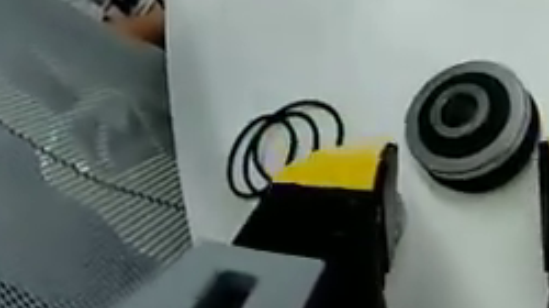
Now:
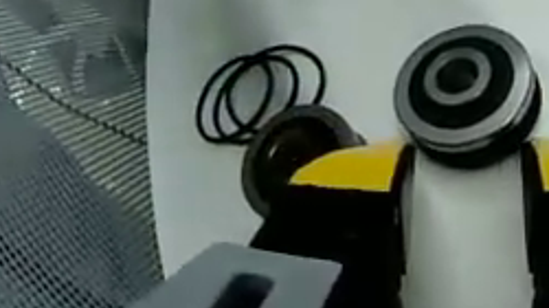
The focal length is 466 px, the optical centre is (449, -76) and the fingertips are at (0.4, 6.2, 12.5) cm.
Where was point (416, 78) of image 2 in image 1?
[423, 114]
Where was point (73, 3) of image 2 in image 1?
[89, 80]
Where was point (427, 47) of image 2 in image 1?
[431, 85]
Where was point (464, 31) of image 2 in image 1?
[463, 68]
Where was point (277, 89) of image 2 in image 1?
[300, 142]
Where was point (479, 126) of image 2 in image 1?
[482, 153]
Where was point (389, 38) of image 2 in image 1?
[396, 81]
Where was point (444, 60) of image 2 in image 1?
[447, 96]
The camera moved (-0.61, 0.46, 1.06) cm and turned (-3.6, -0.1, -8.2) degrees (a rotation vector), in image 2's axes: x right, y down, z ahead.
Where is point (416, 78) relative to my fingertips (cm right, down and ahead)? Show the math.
In image 1: (423, 114)
Lens distortion: too large to triangulate
Depth by eye ≈ 13.3 cm
Right of the camera ≈ -1.0 cm
Down from the camera ≈ 4.6 cm
Offset = (right, down, depth) − fingertips = (-1.0, 4.6, 13.3) − (0.4, 6.2, 12.5) = (-1.4, -1.6, 0.8) cm
Would the fingertips close on that exact spot? maybe
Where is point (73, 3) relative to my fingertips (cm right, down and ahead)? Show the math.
In image 1: (89, 80)
Lens distortion: too large to triangulate
Depth by eye ≈ 21.7 cm
Right of the camera ≈ -23.4 cm
Down from the camera ≈ 4.9 cm
Offset = (right, down, depth) − fingertips = (-23.4, 4.9, 21.7) − (0.4, 6.2, 12.5) = (-23.8, -1.3, 9.2) cm
Would the fingertips close on that exact spot? no
